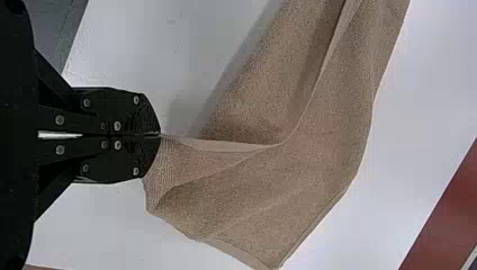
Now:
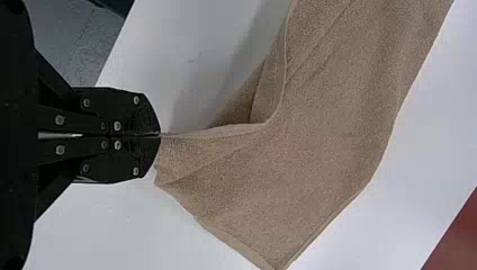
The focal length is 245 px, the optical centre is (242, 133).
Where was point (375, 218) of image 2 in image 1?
[371, 184]
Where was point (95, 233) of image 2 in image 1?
[83, 211]
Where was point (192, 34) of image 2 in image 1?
out of view
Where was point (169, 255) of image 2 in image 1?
[163, 231]
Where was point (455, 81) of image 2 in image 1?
[445, 39]
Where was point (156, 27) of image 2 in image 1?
out of view
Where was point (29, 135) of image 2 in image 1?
on the gripper
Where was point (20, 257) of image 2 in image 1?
on the gripper
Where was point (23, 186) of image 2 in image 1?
on the gripper
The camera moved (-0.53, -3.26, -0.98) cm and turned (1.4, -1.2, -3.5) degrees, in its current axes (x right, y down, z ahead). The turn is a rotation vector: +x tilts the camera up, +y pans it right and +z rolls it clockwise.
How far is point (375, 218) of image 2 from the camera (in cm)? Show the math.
In image 1: (371, 184)
Lens distortion: small
Without the rotation = (371, 184) rotated by (-1.4, 1.2, 3.5) degrees = (375, 199)
Shift in y = 199 - 218 = -19 px
Pixels from centre = 199 - 133 = 66 px
Depth = (focal length * move down - pixels from centre * move ahead) / shift = (245 * (-3.26) - 66 * (-0.98)) / (-19) = (-798.7 - (-64.68)) / (-19) = -734.02 / (-19) = 38.6 cm
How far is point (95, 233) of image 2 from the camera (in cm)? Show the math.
In image 1: (83, 211)
Lens distortion: small
Without the rotation = (83, 211) rotated by (-1.4, 1.2, 3.5) degrees = (84, 207)
Shift in y = 207 - 233 = -26 px
Pixels from centre = 207 - 133 = 74 px
Depth = (focal length * move down - pixels from centre * move ahead) / shift = (245 * (-3.26) - 74 * (-0.98)) / (-26) = (-798.7 - (-72.52)) / (-26) = -726.18 / (-26) = 27.9 cm
